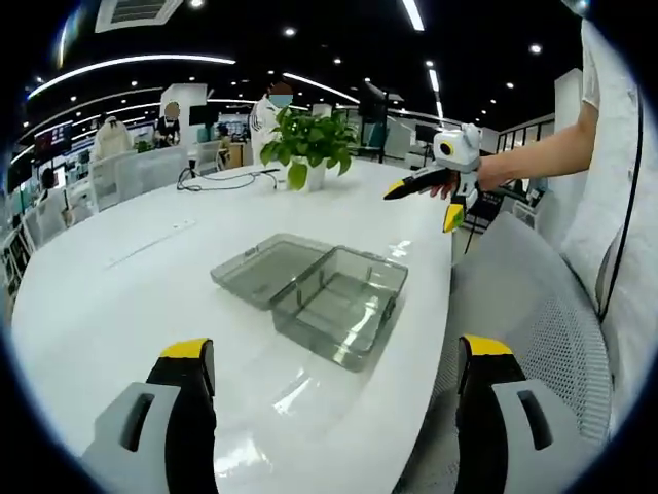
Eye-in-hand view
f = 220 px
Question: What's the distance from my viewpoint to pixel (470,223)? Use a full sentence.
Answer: Relative to the camera, pixel (470,223) sits at a depth of 104.7in.

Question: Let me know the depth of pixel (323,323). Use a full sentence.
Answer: The distance between the lens and pixel (323,323) is 9.9in.

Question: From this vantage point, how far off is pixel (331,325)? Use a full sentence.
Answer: Pixel (331,325) has a depth from the camera of 9.8in.

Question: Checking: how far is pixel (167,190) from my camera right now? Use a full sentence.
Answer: The camera's distance to pixel (167,190) comes out to 28.9in.

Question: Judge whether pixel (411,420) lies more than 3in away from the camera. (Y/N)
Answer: Y

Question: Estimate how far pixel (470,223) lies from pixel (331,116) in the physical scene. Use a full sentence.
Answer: Between pixel (331,116) and pixel (470,223), the distance is 110.5in.

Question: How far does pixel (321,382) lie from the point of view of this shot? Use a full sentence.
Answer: Pixel (321,382) appears at a camera distance of 7.2in.

